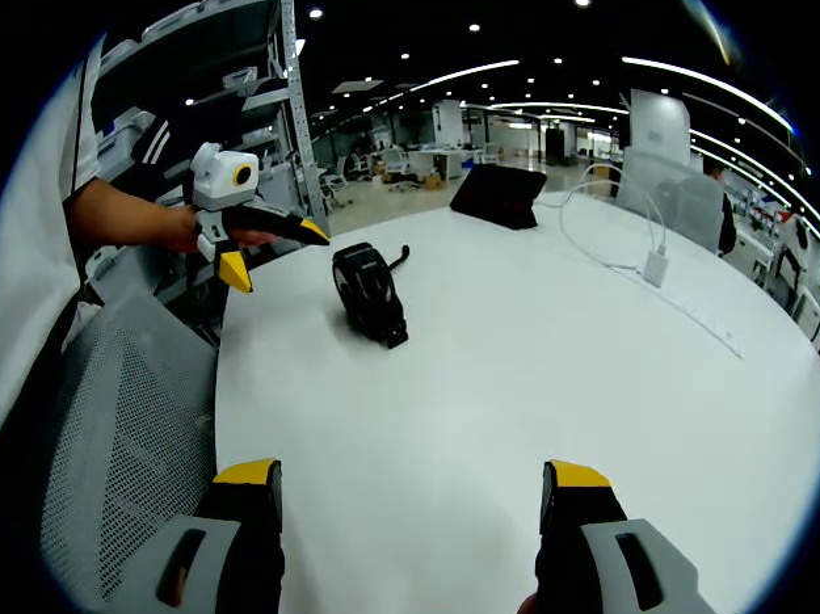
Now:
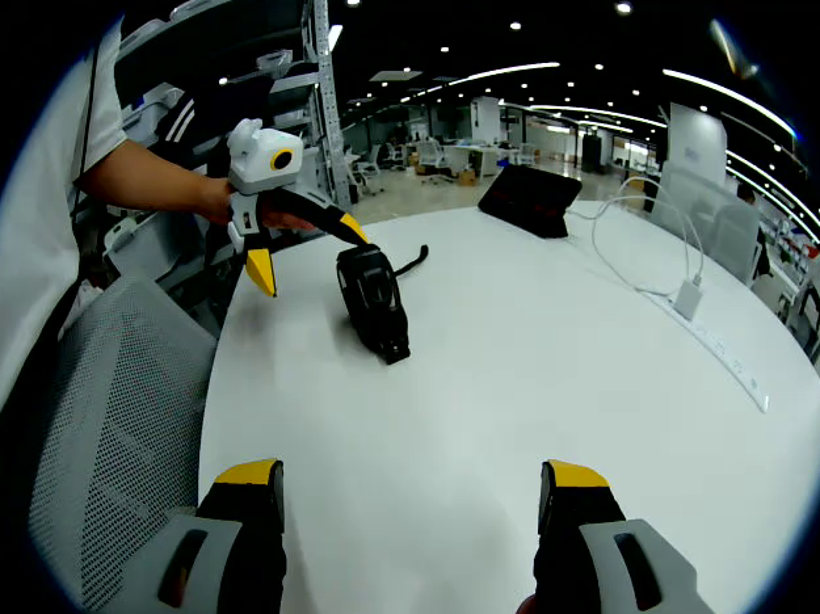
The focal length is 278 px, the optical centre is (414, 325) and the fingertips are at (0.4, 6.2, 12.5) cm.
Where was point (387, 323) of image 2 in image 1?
[384, 312]
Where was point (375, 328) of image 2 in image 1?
[375, 316]
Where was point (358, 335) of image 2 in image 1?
[355, 327]
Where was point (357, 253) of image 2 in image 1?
[351, 252]
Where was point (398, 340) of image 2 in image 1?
[395, 326]
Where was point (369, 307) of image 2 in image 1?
[368, 297]
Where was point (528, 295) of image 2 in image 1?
[506, 280]
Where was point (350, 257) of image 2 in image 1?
[346, 256]
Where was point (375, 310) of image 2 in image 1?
[373, 300]
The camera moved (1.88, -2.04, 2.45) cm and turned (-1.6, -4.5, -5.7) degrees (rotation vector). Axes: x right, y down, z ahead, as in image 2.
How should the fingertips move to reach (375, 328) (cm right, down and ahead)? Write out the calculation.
In image 1: (375, 316)
Lens distortion: small
Without the rotation = (375, 316) rotated by (1.6, 4.5, 5.7) degrees = (398, 306)
Parallax in x = 398 - 375 = 23 px
Pixels from centre = 398 - 414 = -16 px
Depth = (focal length * move right - pixels from centre * move ahead) / parallax = (278 * 1.88 - (-16) * 2.45) / 23 = (522.64 - (-39.2)) / 23 = 561.84 / 23 = 24.4 cm
Right of the camera = (x - centre x) * depth / focal length = (375 - 414) * 24.4 / 278 = -3.4 cm
Down from the camera = (y - centre y) * depth / focal length = (328 - 325) * 24.4 / 278 = 0.3 cm
From the fingertips = (right, down, depth) - fingertips = (-3.4, 0.3, 24.4) - (0.4, 6.2, 12.5) = (-3.8, -5.9, 11.9) cm
Is that point where the fingertips would close? no
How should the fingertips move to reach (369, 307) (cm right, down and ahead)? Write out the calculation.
In image 1: (368, 297)
Lens distortion: small
Without the rotation = (368, 297) rotated by (1.6, 4.5, 5.7) degrees = (393, 286)
Parallax in x = 393 - 369 = 24 px
Pixels from centre = 393 - 414 = -21 px
Depth = (focal length * move right - pixels from centre * move ahead) / parallax = (278 * 1.88 - (-21) * 2.45) / 24 = (522.64 - (-51.45)) / 24 = 574.09 / 24 = 23.9 cm
Right of the camera = (x - centre x) * depth / focal length = (369 - 414) * 23.9 / 278 = -3.9 cm
Down from the camera = (y - centre y) * depth / focal length = (307 - 325) * 23.9 / 278 = -1.5 cm
From the fingertips = (right, down, depth) - fingertips = (-3.9, -1.5, 23.9) - (0.4, 6.2, 12.5) = (-4.3, -7.7, 11.4) cm
Is that point where the fingertips would close? no
